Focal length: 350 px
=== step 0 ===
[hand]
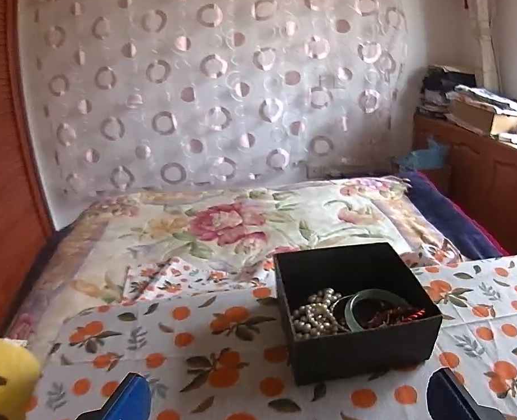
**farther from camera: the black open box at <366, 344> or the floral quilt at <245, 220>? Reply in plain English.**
That's the floral quilt.

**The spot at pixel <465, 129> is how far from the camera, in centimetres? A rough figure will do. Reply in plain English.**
165 cm from the camera.

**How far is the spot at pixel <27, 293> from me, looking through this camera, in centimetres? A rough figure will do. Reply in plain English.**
Roughly 81 cm from the viewpoint.

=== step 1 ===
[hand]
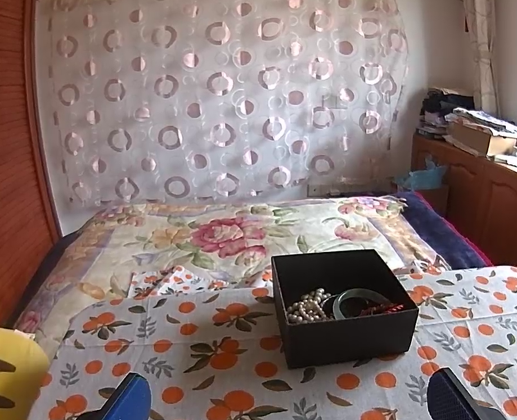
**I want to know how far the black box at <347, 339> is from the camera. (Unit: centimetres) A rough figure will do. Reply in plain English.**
About 29 cm from the camera.

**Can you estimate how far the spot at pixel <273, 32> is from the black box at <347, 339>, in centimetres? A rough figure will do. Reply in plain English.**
204 cm

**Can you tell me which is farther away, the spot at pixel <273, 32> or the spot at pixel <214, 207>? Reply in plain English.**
The spot at pixel <273, 32> sits farther back.

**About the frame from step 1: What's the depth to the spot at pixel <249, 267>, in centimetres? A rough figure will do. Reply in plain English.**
About 103 cm.

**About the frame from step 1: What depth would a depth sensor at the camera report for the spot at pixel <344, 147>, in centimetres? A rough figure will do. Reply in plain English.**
Estimated at 220 cm.

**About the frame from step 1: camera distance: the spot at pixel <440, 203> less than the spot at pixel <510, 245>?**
No

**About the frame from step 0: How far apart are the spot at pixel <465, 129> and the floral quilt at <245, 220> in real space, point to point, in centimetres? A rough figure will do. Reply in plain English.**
approx 136 cm

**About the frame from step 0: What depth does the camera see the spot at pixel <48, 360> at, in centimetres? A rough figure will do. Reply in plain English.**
I'd estimate 30 cm.

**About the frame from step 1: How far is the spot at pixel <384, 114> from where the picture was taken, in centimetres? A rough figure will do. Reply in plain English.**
Around 214 cm.

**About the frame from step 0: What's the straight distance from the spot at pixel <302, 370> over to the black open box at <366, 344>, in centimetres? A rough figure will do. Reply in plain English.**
That's roughly 6 cm.

